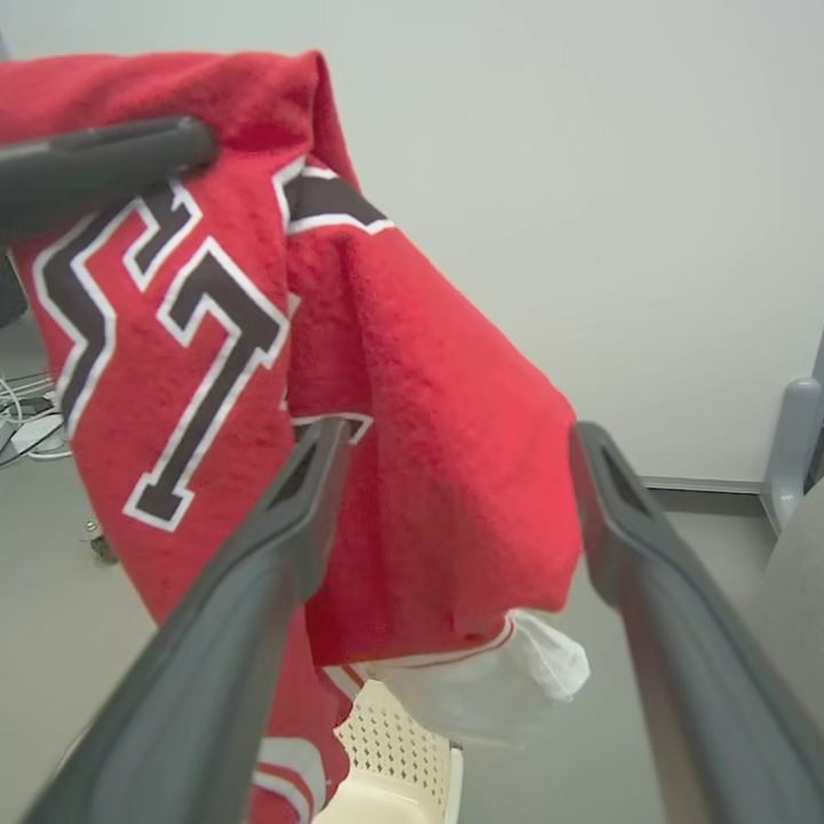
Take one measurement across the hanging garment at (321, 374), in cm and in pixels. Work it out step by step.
Actual size ~ 9.3 cm
Edge pixels: (78, 470), (480, 312)
Size in the image = sqrt((480 - 78)**2 + (470 - 312)**2) = 432 px
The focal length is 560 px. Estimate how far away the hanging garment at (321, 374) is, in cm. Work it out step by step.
Distance from the camera = focal length * actual size / size in the image = 560 * 9.3 / 432 = 12.1 cm
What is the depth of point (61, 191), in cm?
10.0
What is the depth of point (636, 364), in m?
0.69
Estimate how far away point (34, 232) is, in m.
0.10
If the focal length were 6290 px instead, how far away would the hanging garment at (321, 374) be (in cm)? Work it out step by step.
Distance from the camera = focal length * actual size / size in the image = 6290 * 9.3 / 432 = 135.4 cm
